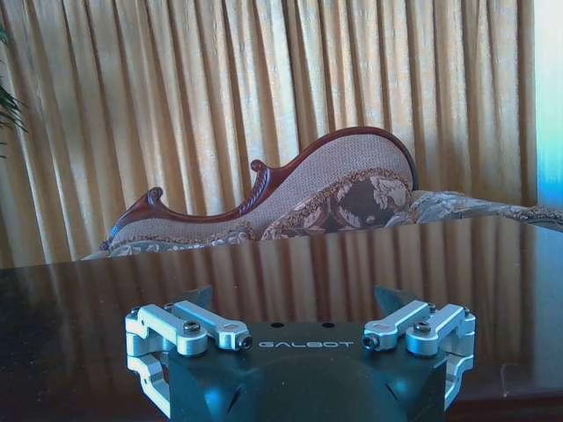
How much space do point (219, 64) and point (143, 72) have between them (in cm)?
50.4

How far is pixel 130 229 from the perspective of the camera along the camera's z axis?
1.772 m

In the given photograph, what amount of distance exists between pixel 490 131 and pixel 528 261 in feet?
7.486

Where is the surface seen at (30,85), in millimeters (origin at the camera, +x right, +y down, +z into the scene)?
(-1650, -850, 2272)

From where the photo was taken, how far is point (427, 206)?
141.3 centimetres

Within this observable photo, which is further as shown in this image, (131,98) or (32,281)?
(131,98)

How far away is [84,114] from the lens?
2301mm

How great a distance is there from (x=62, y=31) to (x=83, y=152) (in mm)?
784

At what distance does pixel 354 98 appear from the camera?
228.0 cm

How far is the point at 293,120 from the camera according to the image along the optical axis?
2217mm

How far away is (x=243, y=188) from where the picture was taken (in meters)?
2.352

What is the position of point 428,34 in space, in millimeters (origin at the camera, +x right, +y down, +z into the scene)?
(971, -1154, 2206)

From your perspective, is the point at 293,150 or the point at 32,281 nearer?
the point at 32,281

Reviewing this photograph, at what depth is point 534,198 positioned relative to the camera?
2284 mm

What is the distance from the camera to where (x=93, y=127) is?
2.316 metres

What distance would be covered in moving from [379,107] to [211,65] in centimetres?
114.1

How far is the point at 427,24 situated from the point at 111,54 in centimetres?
205.9

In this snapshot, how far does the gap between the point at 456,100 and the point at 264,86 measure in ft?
4.168

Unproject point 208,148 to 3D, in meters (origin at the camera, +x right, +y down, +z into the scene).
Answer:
(-0.463, -0.436, 2.305)

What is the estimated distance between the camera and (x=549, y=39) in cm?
172.9

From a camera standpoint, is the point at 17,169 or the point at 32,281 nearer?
the point at 32,281
